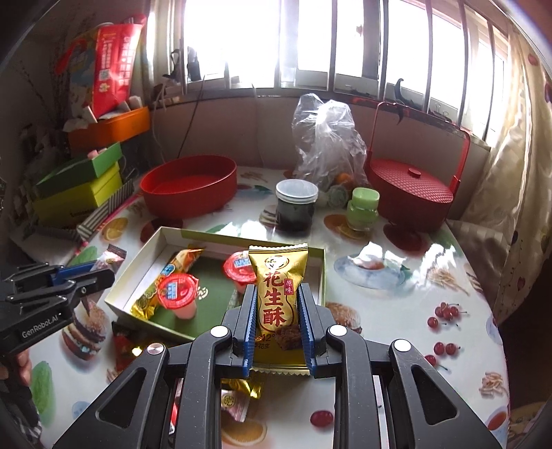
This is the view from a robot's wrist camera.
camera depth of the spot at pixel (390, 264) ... 28.9 cm
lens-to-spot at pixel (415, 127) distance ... 43.3 cm
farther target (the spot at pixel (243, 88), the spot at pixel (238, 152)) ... The spot at pixel (238, 152)
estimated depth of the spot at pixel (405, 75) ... 39.9 cm
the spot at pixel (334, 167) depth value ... 38.4 cm
